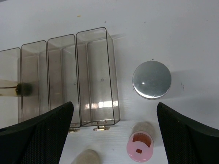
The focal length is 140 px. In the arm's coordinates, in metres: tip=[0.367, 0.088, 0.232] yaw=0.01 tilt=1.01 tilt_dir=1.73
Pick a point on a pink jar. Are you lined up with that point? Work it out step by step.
Pink jar: at (139, 147)
Going straight down, the gripper lands at: (138, 104)
Error right in the image ≈ 0.014 m
Error up in the image ≈ -0.073 m
Image right, in the arm's axes = (cos(yaw), sin(yaw)) = (cos(0.01), sin(0.01)) = (1.000, 0.010)
Image up, in the arm's axes = (-sin(yaw), cos(yaw)) = (-0.010, 1.000)
Move = error right · image right + error up · image up = 0.014 · (1.000, 0.010) + (-0.073) · (-0.010, 1.000) = (0.015, -0.073) m
Target = tip + move = (0.367, 0.088) + (0.015, -0.073) = (0.382, 0.015) m
Length of the move = √(0.015² + (-0.073)²) = 0.075 m
Lined up (within 0.02 m)? 0.075 ≥ 0.02, so no
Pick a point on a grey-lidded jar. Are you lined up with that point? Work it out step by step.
Grey-lidded jar: at (151, 79)
Going straight down, the gripper lands at: (138, 104)
Error right in the image ≈ 0.037 m
Error up in the image ≈ 0.038 m
Image right, in the arm's axes = (cos(yaw), sin(yaw)) = (cos(0.01), sin(0.01)) = (1.000, 0.010)
Image up, in the arm's axes = (-sin(yaw), cos(yaw)) = (-0.010, 1.000)
Move = error right · image right + error up · image up = 0.037 · (1.000, 0.010) + 0.038 · (-0.010, 1.000) = (0.037, 0.038) m
Target = tip + move = (0.367, 0.088) + (0.037, 0.038) = (0.404, 0.126) m
Length of the move = √(0.037² + 0.038²) = 0.053 m
Lined up (within 0.02 m)? 0.053 ≥ 0.02, so no
